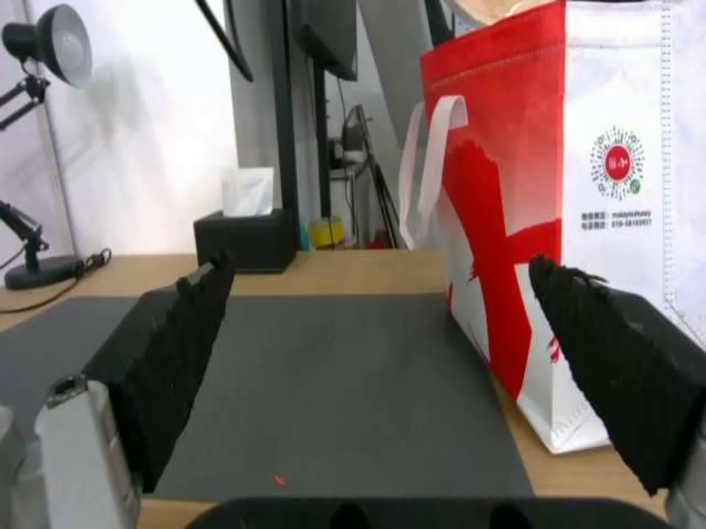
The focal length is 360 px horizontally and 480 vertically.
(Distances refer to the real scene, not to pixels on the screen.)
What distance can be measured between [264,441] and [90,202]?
0.950 meters

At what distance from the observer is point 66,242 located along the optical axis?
100.7 cm

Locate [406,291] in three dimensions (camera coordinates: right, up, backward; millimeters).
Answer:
(97, -35, -666)

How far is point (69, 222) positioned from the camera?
101.0cm

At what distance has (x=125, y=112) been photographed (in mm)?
935

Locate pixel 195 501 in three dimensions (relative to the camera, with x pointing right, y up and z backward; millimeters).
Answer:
(-136, -152, -304)

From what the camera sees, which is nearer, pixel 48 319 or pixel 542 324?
pixel 542 324

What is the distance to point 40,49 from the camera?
2.395 ft

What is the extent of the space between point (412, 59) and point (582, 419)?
64.15 inches

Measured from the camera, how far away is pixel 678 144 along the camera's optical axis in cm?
29.4

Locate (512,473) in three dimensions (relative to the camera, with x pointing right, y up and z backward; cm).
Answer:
(13.8, -13.6, -31.0)

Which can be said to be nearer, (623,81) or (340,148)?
(623,81)

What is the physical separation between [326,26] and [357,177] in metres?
1.282

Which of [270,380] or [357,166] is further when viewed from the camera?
[357,166]

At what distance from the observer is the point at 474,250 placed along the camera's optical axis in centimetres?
36.9

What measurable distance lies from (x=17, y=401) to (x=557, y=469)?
602 mm

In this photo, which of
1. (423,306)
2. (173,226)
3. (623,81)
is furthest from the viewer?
(173,226)

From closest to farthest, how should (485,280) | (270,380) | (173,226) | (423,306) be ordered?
(485,280) < (270,380) < (423,306) < (173,226)

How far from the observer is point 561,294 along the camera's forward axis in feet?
0.360

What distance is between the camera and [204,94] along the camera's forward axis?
2.955 feet

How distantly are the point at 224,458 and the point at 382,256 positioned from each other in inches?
22.52

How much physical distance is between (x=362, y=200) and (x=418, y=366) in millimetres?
2068

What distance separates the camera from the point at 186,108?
0.913 metres
